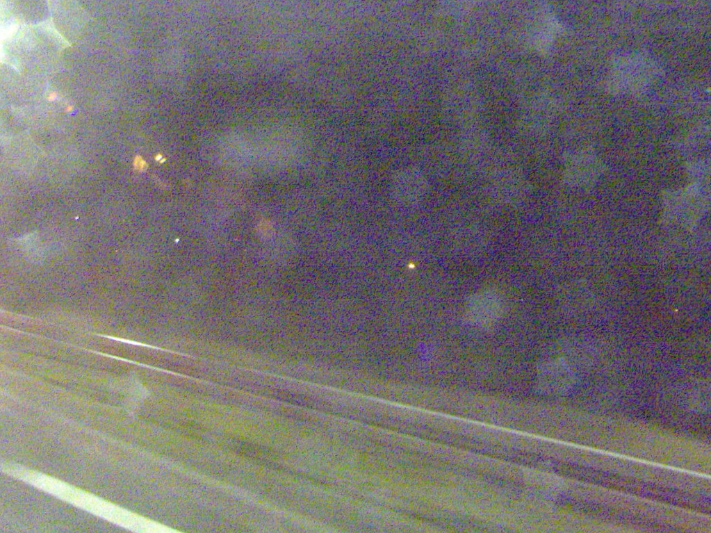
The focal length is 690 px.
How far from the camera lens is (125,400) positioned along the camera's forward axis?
7.81 meters

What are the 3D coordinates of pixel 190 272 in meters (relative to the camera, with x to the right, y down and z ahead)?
(-5.72, 0.19, 23.50)

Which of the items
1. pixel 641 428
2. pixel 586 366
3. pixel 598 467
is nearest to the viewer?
pixel 598 467

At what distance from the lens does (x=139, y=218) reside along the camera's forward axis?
21.8 m

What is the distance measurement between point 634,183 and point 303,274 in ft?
32.6

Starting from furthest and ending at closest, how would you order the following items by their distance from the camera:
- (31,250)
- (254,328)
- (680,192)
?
(254,328) > (680,192) > (31,250)

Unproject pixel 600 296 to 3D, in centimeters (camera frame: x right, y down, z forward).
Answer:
(542, 66, 1559)

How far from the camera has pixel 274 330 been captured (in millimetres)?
19631

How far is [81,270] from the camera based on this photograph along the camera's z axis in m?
23.2

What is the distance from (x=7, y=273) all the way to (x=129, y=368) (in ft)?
63.3

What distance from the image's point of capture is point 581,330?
16.3 metres

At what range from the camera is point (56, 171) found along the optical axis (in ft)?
34.7

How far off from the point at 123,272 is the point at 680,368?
61.6ft

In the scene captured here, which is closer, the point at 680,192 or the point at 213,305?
the point at 680,192

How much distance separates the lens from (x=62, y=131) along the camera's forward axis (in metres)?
9.56

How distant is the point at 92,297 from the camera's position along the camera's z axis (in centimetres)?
2190

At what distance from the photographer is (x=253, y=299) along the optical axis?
21.4 m

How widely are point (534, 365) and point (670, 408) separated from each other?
285cm

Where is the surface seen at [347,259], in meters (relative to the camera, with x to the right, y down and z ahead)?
(-0.31, -0.22, 23.93)

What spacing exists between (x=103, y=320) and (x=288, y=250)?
6.31 metres

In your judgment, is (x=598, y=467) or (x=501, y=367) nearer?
(x=598, y=467)

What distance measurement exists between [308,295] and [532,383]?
333 inches

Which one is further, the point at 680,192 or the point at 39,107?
the point at 680,192
